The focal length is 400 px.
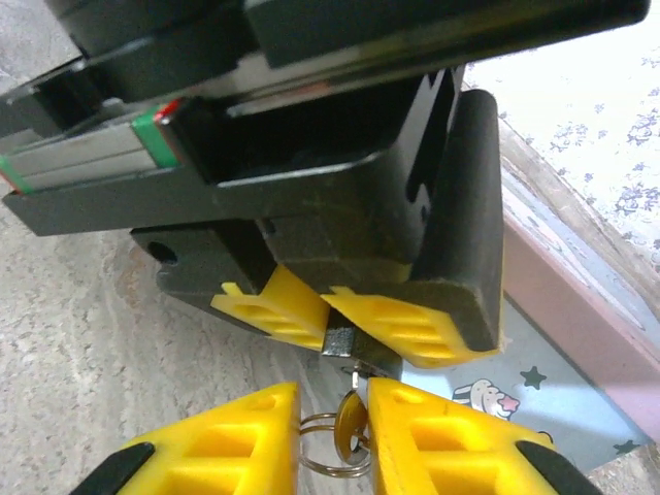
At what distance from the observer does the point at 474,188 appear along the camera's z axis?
0.067 metres

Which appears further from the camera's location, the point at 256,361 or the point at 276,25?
the point at 256,361

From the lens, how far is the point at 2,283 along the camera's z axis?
0.445 feet

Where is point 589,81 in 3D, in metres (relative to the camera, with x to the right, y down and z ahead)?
(0.329, -0.212, 0.509)

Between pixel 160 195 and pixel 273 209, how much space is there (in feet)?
0.056

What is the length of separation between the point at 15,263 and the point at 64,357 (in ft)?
0.132

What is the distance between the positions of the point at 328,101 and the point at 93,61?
30mm

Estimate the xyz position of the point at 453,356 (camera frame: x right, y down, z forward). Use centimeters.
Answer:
(2.6, 2.3, 8.5)

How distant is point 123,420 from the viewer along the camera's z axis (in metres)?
0.128

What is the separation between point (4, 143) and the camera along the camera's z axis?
0.064 metres

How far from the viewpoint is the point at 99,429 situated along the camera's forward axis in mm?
124

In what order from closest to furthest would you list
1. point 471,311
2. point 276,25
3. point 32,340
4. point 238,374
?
point 276,25, point 471,311, point 32,340, point 238,374

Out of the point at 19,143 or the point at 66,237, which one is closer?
the point at 19,143

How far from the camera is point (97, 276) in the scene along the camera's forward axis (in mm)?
153

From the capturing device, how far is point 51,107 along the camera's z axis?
0.052 meters

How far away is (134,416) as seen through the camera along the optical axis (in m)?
0.130

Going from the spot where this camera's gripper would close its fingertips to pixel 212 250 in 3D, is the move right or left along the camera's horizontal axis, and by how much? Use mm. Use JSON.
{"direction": "left", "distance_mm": 20}

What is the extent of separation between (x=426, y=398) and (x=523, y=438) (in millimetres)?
20

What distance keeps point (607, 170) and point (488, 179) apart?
0.562 metres

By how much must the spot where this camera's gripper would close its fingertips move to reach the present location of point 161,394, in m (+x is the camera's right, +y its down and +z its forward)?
(-0.060, 0.015, 0.045)

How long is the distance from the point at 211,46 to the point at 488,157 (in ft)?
0.175

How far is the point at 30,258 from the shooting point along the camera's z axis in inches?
5.71

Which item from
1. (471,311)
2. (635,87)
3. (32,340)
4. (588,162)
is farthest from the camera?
(588,162)

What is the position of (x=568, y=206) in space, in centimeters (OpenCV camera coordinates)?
(27.5, -4.8, 46.4)

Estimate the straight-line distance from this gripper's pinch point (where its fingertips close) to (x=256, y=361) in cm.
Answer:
7.7

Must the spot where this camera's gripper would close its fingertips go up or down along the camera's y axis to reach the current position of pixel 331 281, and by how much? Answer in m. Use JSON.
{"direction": "up", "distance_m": 0.031}

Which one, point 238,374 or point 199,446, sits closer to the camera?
point 199,446
